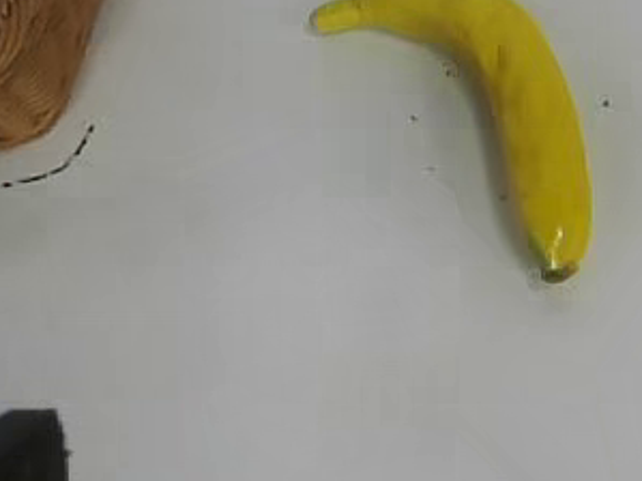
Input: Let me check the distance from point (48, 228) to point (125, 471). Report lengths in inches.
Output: approx 4.8 inches
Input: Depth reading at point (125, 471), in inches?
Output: Close to 17.0 inches.
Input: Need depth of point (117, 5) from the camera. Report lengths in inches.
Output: Maybe 22.3 inches.
